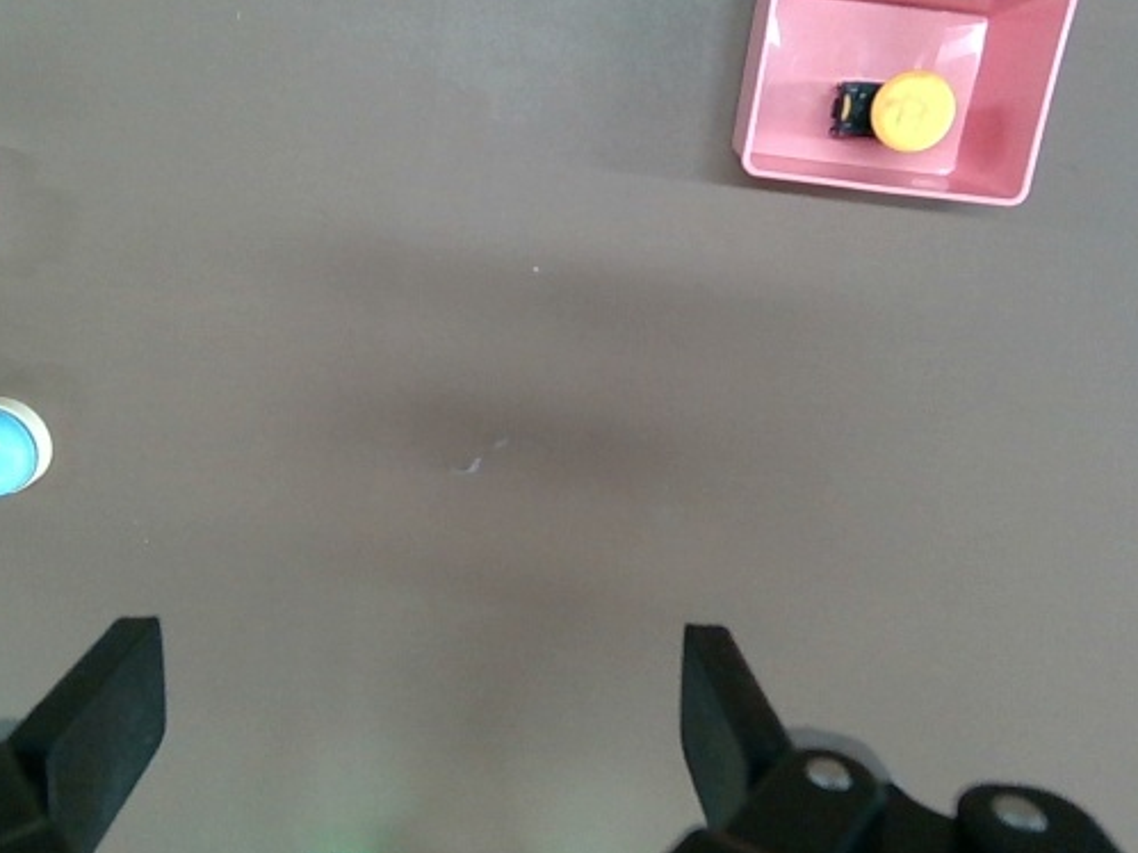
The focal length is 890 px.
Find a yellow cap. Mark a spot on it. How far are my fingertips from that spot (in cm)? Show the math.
Where the fingertips would meet: at (431, 646), depth ≈ 16.4 cm
Yellow cap: at (911, 115), depth ≈ 42.8 cm
Forward = object depth - fingertip depth = 42.8 - 16.4 = 26.4 cm
Right of the fingertips ≈ 21.7 cm
Down from the fingertips ≈ -16.2 cm
Distance = √(forward² + right² + down²) = √(26.4² + 21.7² + (-16.2)²) = 37.8 cm
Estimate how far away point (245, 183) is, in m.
0.54
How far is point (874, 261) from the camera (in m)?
0.52
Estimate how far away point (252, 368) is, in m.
0.57
